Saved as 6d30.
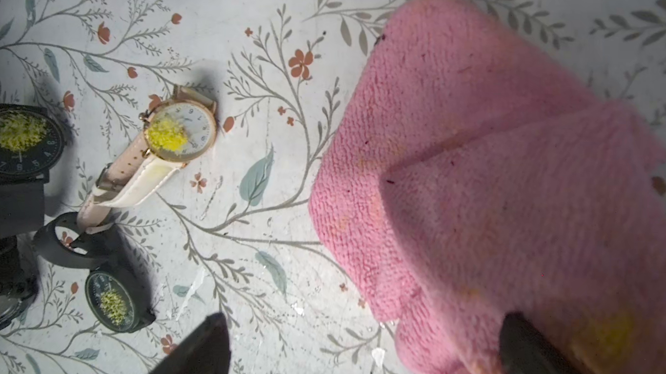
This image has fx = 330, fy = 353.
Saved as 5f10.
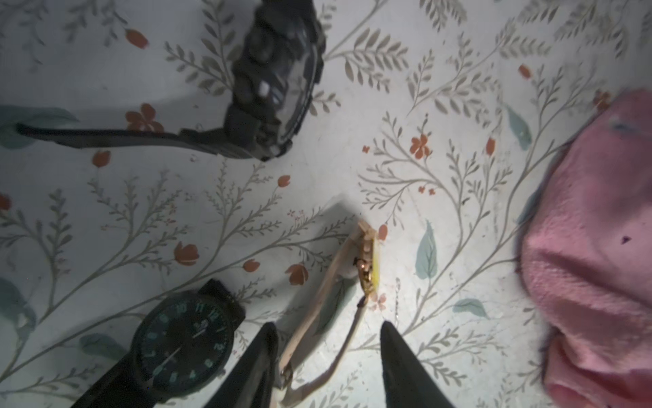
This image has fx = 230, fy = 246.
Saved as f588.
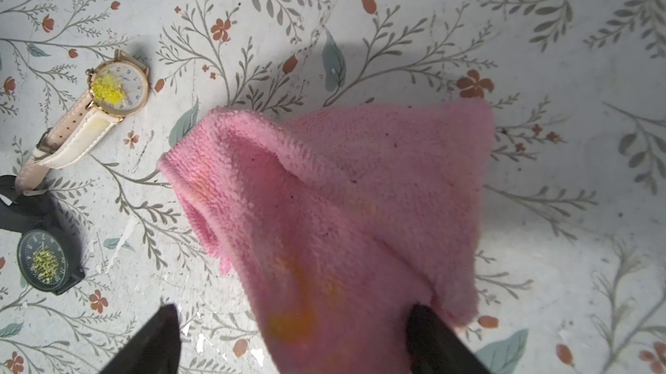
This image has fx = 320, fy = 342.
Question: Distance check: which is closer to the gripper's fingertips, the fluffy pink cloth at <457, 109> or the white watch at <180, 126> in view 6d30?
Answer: fluffy pink cloth

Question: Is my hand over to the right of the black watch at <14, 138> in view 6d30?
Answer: Yes

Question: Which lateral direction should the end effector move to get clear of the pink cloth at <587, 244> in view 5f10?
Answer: left

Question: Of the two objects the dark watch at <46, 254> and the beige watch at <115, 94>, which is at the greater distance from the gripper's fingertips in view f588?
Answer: dark watch

